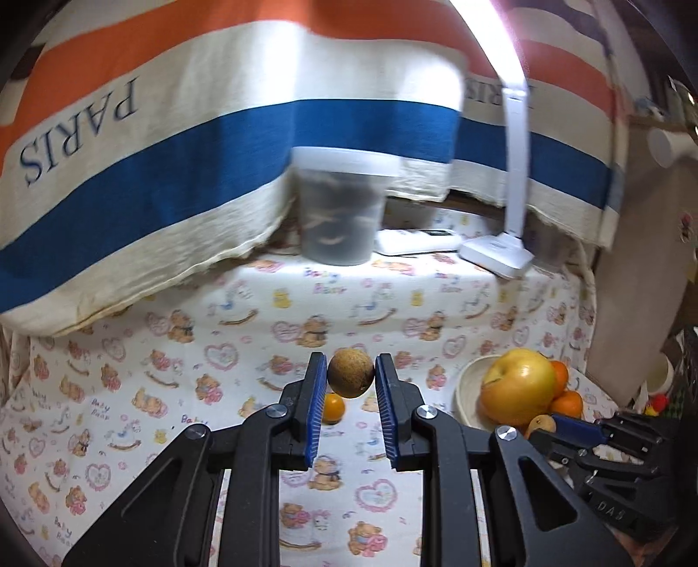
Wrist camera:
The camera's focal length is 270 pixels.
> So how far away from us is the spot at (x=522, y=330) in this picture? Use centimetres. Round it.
34 cm
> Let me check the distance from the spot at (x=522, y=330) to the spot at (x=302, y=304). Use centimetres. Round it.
32 cm
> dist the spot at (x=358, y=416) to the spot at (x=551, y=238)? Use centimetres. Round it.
38 cm
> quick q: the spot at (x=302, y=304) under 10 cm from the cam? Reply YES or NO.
NO
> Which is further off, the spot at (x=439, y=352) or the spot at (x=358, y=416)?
the spot at (x=439, y=352)
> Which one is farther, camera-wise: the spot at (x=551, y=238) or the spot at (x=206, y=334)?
the spot at (x=551, y=238)
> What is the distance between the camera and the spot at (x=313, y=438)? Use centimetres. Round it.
7 cm
